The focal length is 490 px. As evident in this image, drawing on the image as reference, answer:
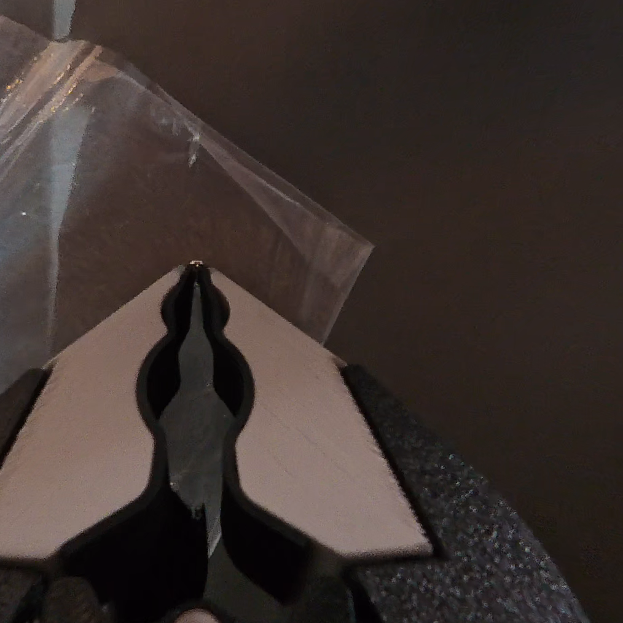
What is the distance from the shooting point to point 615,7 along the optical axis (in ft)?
0.617

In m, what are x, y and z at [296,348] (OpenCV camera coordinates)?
(-0.004, 0.008, 0.102)

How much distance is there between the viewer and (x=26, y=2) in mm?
158

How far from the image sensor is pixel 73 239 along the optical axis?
5.78 inches

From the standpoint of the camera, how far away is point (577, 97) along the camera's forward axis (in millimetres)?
181

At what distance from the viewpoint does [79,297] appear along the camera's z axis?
144 mm

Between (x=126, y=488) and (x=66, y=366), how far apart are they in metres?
0.032

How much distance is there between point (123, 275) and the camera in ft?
0.484

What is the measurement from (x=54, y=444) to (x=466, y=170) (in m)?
0.147

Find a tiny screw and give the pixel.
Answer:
(196, 265)

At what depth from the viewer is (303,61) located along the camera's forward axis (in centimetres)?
16.9

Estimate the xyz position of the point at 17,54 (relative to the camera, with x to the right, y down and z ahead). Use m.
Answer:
(-0.101, -0.089, 0.154)

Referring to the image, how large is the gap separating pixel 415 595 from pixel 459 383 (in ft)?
0.331

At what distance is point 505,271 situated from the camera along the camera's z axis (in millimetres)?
167

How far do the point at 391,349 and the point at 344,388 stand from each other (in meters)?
0.066
